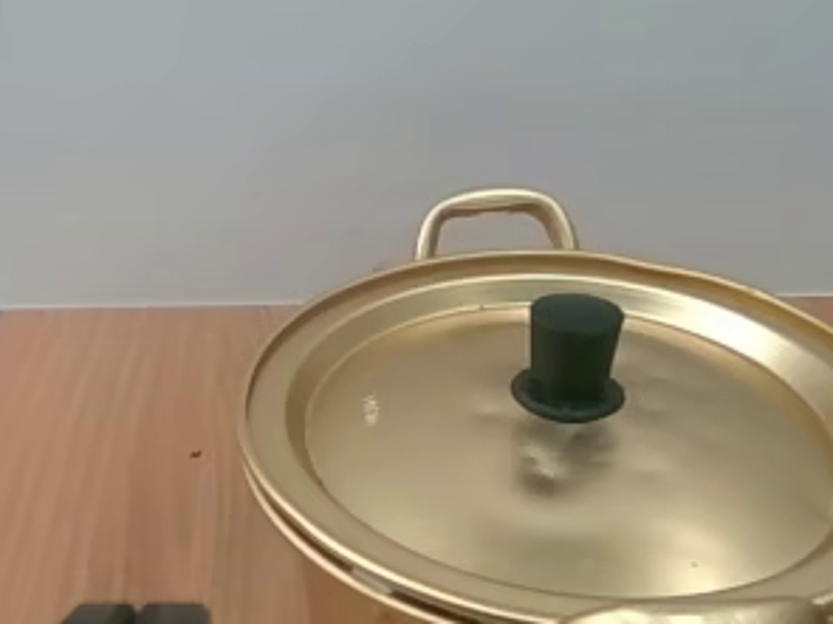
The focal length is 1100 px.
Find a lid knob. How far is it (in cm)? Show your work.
Location: (571, 391)
Edges: (567, 295), (567, 422)
Apparent span = 422 - 295 = 127 px
Actual span ~ 3.1 cm
Depth = focal length * actual span / apparent span = 1100 * 3.1 / 127 = 26.9 cm
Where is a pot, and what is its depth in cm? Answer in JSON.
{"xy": [591, 492], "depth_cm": 24.8}
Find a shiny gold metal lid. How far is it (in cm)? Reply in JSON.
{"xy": [760, 464], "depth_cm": 25.8}
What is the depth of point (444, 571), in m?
0.230
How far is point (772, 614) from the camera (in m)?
0.187
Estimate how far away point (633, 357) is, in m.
0.299
